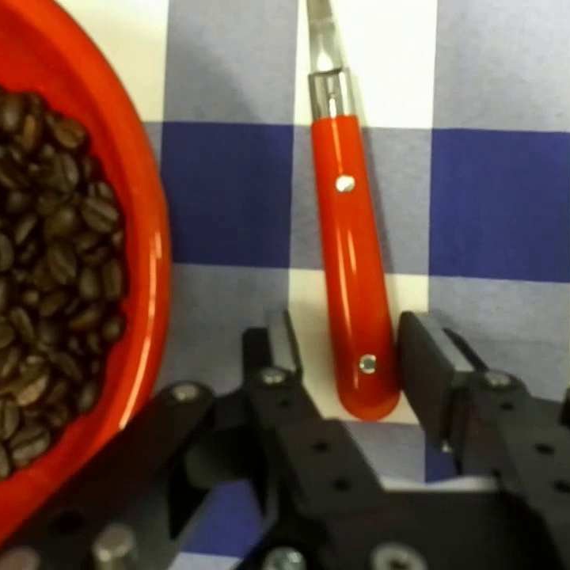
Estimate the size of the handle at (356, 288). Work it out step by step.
Physical size ≈ 8.5 cm
Edge pixels: (337, 116), (371, 420)
Size in pixels = √((371 - 337)² + (420 - 116)²) = 306 px
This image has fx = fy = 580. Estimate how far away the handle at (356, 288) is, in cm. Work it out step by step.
Depth = focal length × physical size / size in pixels = 580 × 8.5 / 306 = 16.1 cm
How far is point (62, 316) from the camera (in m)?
0.16
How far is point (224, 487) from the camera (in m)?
0.17
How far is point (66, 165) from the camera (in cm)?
15.4
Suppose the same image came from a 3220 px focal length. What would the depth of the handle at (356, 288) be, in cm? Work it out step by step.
Depth = focal length × physical size / size in pixels = 3220 × 8.5 / 306 = 89.4 cm
